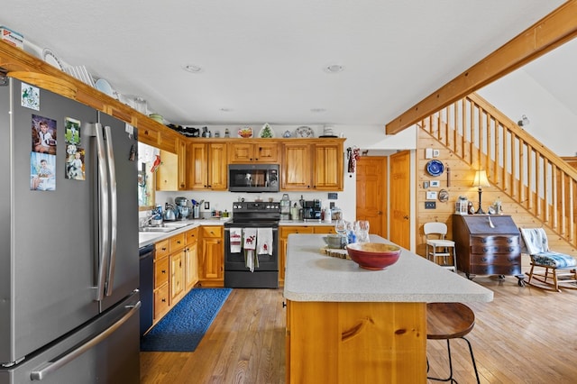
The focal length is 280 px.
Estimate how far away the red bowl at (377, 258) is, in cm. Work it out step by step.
Opposite edges: (347, 252), (400, 252)
True span ~ 27.5 cm
Apparent span = 400 - 347 = 53 px
Depth = focal length * true span / apparent span = 280 * 27.5 / 53 = 145.3 cm
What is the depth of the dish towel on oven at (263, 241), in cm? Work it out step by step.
Opposite edges: (265, 228), (264, 254)
True span ~ 36.2 cm
Apparent span = sqrt((265 - 264)**2 + (254 - 228)**2) = 26 px
Depth = focal length * true span / apparent span = 280 * 36.2 / 26 = 389.8 cm
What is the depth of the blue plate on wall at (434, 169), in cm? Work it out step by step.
Opposite edges: (425, 168), (444, 168)
True span ~ 31.8 cm
Apparent span = 444 - 425 = 19 px
Depth = focal length * true span / apparent span = 280 * 31.8 / 19 = 468.6 cm
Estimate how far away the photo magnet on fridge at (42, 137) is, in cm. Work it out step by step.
Opposite edges: (44, 117), (44, 153)
True span ~ 15.4 cm
Apparent span = 153 - 117 = 36 px
Depth = focal length * true span / apparent span = 280 * 15.4 / 36 = 119.8 cm
